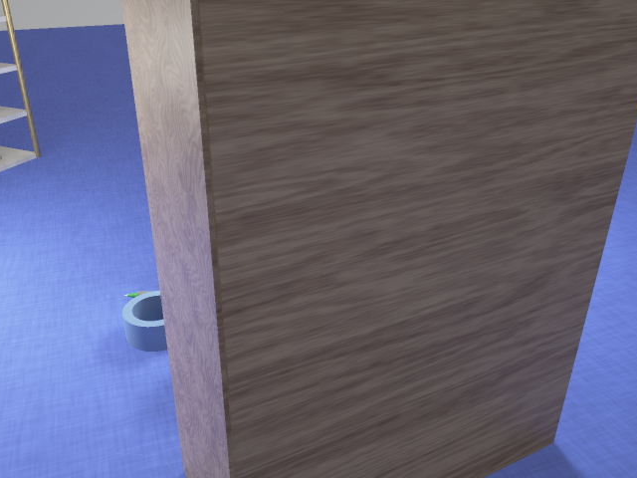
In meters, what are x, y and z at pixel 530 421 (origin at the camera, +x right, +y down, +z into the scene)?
(0.253, 0.219, 0.716)

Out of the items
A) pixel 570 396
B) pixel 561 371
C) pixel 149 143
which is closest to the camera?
pixel 149 143

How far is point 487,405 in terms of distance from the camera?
2.145 ft

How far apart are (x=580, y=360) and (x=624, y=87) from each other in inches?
20.01

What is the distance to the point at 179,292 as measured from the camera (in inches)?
20.31

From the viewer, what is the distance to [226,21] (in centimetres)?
34.0

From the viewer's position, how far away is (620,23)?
512mm

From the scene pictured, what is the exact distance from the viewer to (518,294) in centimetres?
59.8

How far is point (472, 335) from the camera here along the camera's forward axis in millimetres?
587

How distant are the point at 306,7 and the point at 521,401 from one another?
0.52 metres

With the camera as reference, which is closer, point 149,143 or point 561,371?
point 149,143

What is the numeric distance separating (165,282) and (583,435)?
1.908 ft

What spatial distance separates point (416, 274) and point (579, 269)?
8.99 inches

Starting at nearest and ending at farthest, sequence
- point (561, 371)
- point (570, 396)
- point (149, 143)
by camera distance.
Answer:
1. point (149, 143)
2. point (561, 371)
3. point (570, 396)

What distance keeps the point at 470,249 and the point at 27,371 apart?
69.9cm

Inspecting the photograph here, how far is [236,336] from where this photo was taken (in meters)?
0.44

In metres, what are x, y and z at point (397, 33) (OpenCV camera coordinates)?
(0.054, -0.140, 0.403)

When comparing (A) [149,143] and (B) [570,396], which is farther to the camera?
(B) [570,396]

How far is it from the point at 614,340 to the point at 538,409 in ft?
1.10

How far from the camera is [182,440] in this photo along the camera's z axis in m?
0.67

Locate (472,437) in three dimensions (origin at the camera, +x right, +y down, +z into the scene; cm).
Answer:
(17.1, 22.2, 66.5)

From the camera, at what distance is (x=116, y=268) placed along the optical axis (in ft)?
3.79
